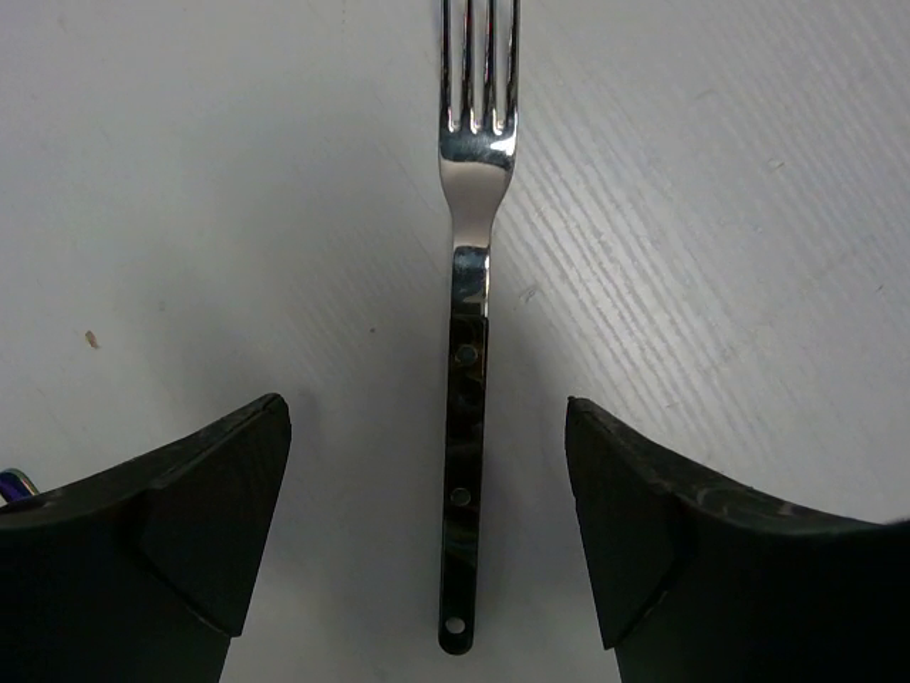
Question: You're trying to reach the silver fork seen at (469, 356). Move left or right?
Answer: Right.

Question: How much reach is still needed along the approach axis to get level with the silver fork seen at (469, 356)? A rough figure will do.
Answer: 3cm.

